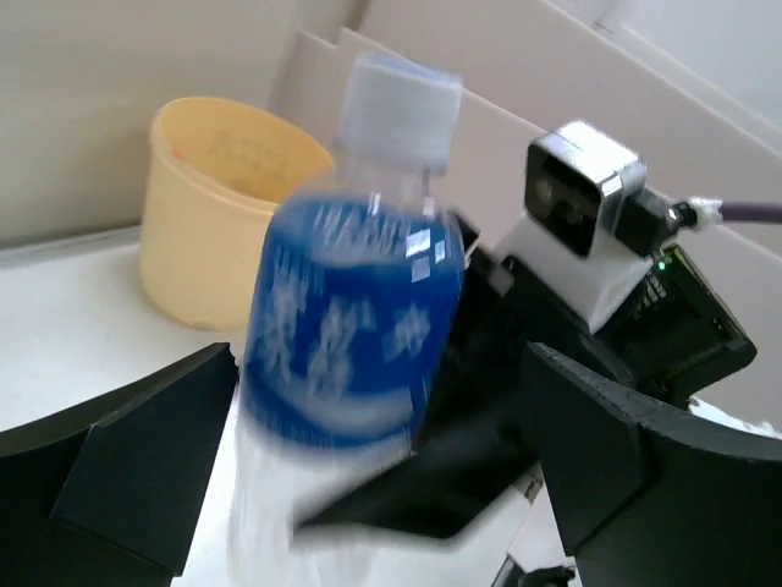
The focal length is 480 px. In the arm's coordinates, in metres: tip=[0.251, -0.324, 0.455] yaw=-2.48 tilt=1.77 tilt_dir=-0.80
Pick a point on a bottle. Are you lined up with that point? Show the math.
Bottle: at (362, 269)
Where the gripper would land if it went straight down: (375, 352)
Gap right in the image ~ -0.018 m
Gap up in the image ~ -0.009 m (measured parallel to the ground, though from here the point appears above the landing spot)
Image right, in the arm's axes = (cos(yaw), sin(yaw)) = (cos(-2.48), sin(-2.48)) = (-0.789, -0.614)
Image up, in the arm's axes = (-sin(yaw), cos(yaw)) = (0.614, -0.789)
Move = gap right * image right + gap up * image up = -0.018 * (-0.789, -0.614) + (-0.009) * (0.614, -0.789) = (0.009, 0.018) m
New position = tip + move = (0.251, -0.324) + (0.009, 0.018) = (0.260, -0.306) m
Distance to move = sqrt(0.009**2 + 0.018**2) = 0.02012 m
Lined up (within 0.02 m)? 0.02012 >= 0.02, so no
